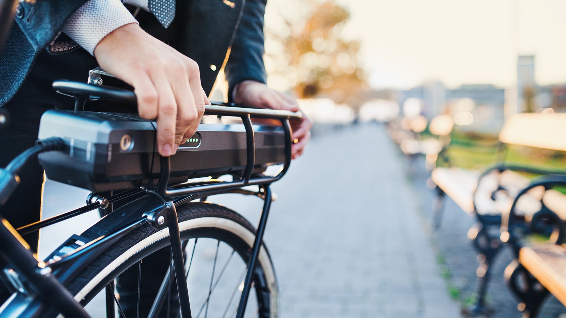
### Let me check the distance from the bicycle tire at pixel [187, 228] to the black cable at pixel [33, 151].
10.2 inches.

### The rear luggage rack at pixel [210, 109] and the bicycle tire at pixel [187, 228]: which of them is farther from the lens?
The bicycle tire.

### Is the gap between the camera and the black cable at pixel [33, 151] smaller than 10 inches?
No.

